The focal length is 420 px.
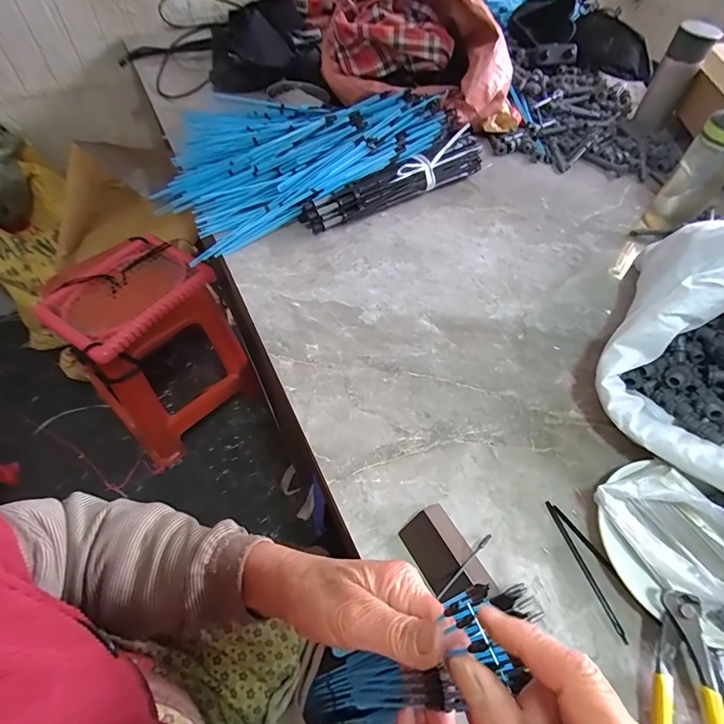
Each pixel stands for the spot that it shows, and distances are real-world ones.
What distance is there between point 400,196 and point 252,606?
2.088ft

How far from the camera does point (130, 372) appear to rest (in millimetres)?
988

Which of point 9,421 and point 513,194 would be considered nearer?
point 513,194

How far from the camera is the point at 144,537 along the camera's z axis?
1.044ft

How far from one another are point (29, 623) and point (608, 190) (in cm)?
97.9

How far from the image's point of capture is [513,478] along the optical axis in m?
0.43

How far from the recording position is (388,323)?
1.814 feet

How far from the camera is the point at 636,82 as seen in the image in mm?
1081

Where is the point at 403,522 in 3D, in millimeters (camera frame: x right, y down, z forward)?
(40, 153, 400)

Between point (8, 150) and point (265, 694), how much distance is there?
140.5cm

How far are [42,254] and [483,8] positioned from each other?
4.471ft

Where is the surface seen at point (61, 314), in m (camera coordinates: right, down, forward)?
(-0.677, -0.106, 0.943)

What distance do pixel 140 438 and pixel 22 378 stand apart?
610 millimetres

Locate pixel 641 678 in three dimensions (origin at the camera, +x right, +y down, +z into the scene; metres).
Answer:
(0.224, 0.254, 0.335)

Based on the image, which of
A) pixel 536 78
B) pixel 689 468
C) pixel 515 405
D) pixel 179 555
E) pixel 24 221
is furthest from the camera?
pixel 24 221

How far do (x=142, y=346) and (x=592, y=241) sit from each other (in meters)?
0.95

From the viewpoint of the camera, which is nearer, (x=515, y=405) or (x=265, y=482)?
(x=515, y=405)

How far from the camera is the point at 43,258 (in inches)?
50.13

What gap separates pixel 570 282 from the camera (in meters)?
0.62

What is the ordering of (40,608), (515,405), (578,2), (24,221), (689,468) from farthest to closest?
1. (24,221)
2. (578,2)
3. (515,405)
4. (689,468)
5. (40,608)

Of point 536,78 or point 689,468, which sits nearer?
point 689,468

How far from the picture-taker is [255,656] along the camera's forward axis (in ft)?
1.48

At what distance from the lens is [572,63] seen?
42.07 inches
